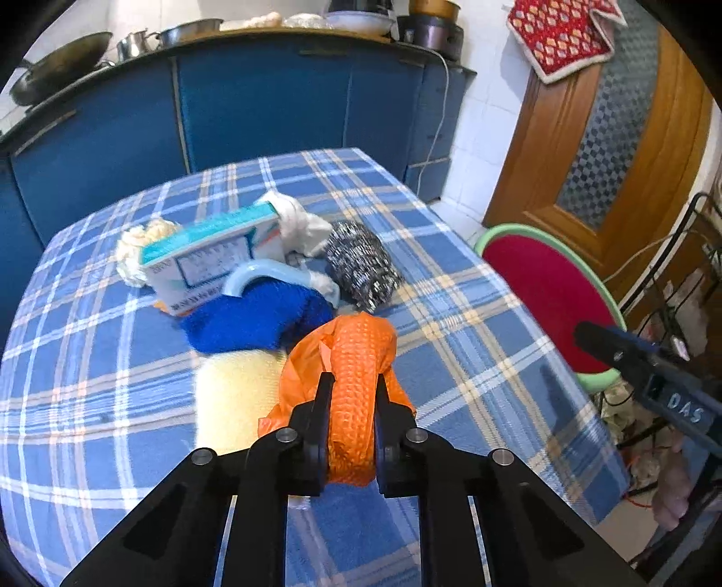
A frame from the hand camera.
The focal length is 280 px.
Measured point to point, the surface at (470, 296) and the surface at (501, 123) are 1276 mm apart.
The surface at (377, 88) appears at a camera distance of 659 mm.
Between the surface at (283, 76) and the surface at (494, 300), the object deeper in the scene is the surface at (283, 76).
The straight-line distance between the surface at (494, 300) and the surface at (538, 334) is 47 mm.
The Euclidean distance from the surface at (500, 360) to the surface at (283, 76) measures 696 mm.
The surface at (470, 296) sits 206 mm from the camera.
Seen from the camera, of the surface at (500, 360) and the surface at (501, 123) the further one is the surface at (501, 123).
